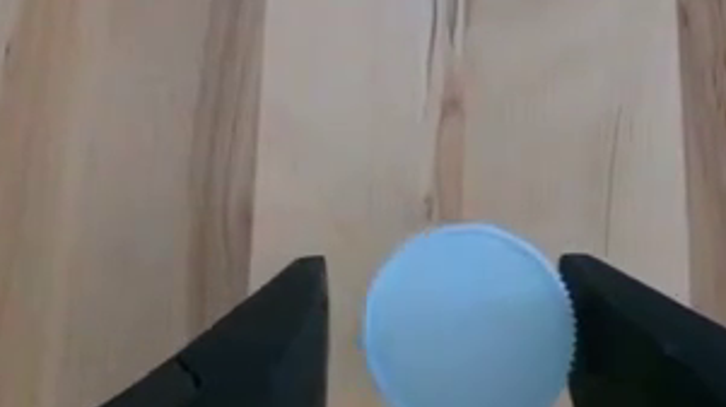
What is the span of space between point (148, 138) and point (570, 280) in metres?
0.105

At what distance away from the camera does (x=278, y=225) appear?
16.5 centimetres

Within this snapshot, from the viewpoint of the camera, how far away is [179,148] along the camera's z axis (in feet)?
0.558

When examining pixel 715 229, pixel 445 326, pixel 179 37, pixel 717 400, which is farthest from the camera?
pixel 179 37

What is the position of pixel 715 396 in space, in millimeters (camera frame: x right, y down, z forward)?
(30, 16, 67)

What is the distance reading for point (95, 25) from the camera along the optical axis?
0.582ft

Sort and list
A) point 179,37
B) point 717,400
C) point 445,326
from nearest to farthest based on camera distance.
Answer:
point 717,400, point 445,326, point 179,37

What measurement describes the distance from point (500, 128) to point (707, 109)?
42mm

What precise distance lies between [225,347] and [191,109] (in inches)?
4.01

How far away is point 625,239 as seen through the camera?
6.07 inches

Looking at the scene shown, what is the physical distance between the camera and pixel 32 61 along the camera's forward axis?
0.178m

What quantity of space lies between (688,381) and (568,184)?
0.090m

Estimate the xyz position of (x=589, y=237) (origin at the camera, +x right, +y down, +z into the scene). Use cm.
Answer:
(4.5, 0.7, 15.5)

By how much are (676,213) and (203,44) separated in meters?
0.106

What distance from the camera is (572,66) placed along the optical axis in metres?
0.161

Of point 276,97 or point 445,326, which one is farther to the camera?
point 276,97

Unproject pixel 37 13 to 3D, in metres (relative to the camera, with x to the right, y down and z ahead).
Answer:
(-0.075, -0.044, 0.180)

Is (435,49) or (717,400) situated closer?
(717,400)

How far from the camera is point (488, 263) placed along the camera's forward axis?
0.101m

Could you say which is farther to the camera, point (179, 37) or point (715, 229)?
point (179, 37)

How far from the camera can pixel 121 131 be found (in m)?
0.173

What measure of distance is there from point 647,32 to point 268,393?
12.3cm

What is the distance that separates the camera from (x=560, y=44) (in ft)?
0.530
